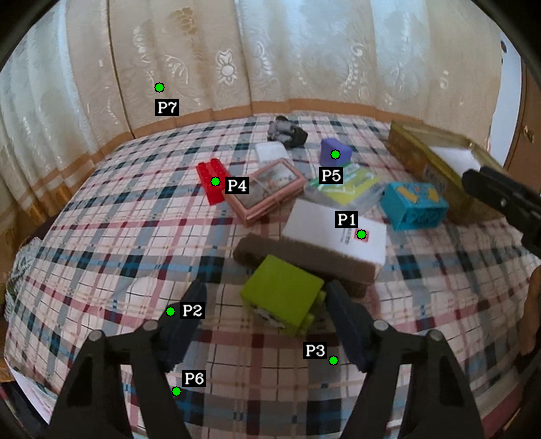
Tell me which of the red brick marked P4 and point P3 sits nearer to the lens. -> Point P3
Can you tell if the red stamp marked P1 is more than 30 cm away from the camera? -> Nope
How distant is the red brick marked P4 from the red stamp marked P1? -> 15.1 cm
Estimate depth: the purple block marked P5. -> 20.8 cm
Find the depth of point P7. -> 33.4 cm
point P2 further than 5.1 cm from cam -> Yep
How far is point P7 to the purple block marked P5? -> 41.1 cm
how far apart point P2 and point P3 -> 9.8 cm
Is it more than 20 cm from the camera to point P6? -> Nope
